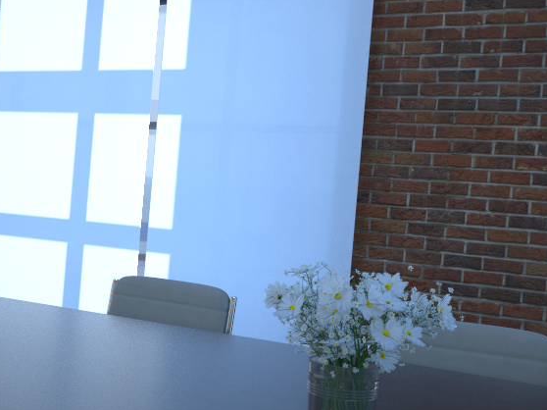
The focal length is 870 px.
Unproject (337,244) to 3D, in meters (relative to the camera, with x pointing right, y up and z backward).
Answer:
(0.31, -0.19, -4.23)

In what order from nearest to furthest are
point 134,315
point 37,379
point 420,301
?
point 420,301, point 37,379, point 134,315

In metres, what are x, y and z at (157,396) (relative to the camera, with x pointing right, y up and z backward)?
(-0.23, -0.37, -1.68)

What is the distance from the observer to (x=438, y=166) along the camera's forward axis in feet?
13.5

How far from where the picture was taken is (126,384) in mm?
1777

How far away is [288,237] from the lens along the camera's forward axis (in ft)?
14.3

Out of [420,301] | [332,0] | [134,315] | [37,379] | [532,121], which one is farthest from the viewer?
[332,0]

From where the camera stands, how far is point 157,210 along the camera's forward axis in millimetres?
4738

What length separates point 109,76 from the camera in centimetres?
494

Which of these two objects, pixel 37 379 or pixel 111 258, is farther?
pixel 111 258

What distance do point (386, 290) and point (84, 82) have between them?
3.93 metres

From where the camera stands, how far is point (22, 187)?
205 inches

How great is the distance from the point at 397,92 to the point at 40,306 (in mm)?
2094

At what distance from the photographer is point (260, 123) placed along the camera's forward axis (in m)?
4.47

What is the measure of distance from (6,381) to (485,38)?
299cm

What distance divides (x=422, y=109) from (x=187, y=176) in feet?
4.29

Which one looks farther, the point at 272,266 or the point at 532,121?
the point at 272,266

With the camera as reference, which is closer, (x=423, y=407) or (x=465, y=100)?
(x=423, y=407)

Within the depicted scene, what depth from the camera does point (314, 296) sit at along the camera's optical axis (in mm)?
1513

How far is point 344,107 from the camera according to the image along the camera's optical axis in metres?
4.26

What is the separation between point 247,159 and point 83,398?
2.95m

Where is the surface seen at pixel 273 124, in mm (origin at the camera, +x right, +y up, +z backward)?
(2, 411, -4430)

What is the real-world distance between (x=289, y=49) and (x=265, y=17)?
23 cm
